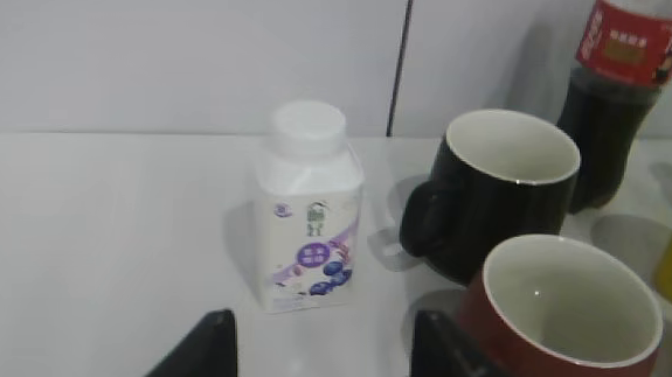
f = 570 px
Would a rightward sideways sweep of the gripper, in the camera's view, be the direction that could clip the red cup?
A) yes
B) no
A) yes

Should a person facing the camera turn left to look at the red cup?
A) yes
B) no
A) yes

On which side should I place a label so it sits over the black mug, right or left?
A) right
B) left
A) right

